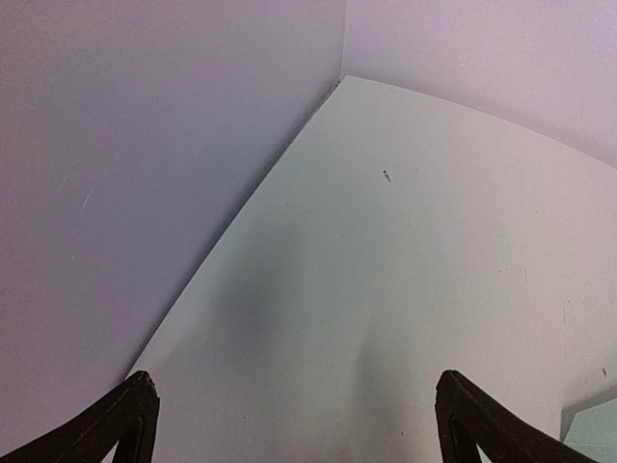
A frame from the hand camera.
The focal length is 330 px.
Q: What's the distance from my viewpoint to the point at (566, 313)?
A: approximately 17.7 cm
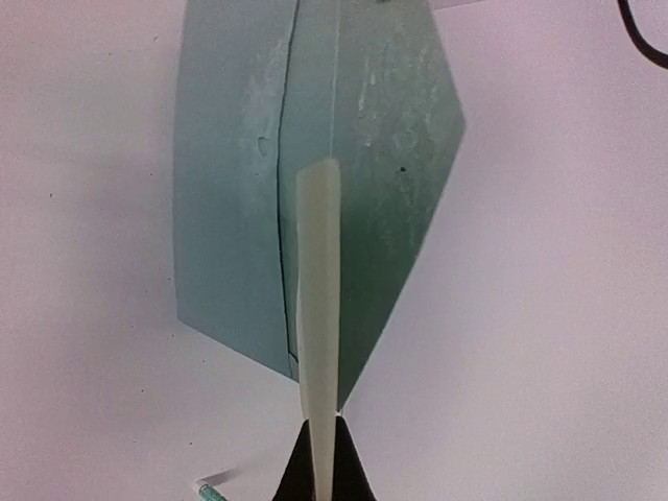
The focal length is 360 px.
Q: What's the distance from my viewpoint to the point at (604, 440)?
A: approximately 36.7 cm
